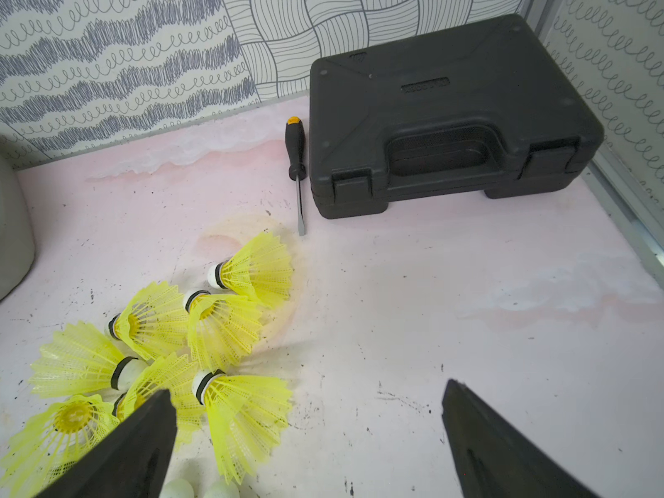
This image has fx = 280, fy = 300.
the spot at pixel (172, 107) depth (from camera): 42.3 cm
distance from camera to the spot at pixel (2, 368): 26.5 cm
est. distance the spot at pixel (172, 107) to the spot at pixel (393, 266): 41.9 cm
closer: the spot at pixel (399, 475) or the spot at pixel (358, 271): the spot at pixel (399, 475)
